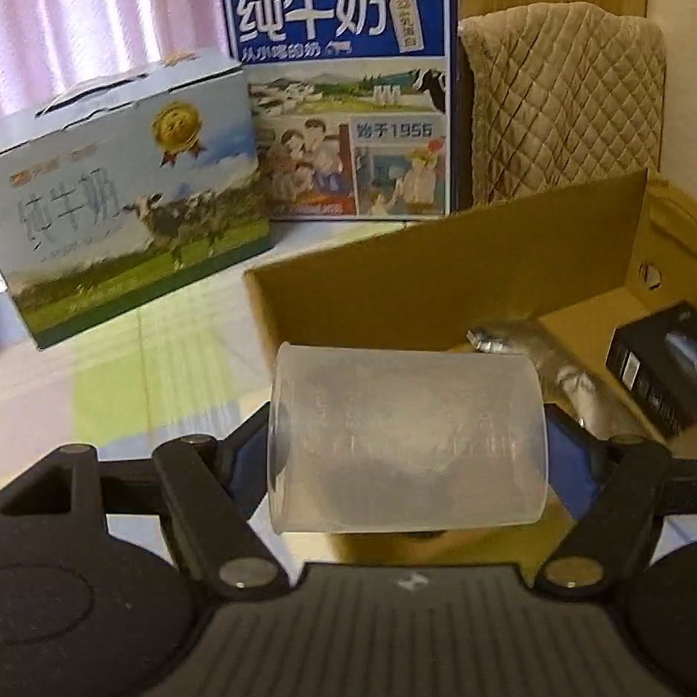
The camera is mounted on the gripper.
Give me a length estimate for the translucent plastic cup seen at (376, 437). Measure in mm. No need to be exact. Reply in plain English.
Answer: The object referred to as the translucent plastic cup seen at (376, 437) is roughly 67 millimetres long.
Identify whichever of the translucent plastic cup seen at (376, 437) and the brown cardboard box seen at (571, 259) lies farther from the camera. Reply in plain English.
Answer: Of the translucent plastic cup seen at (376, 437) and the brown cardboard box seen at (571, 259), the more remote from the camera is the brown cardboard box.
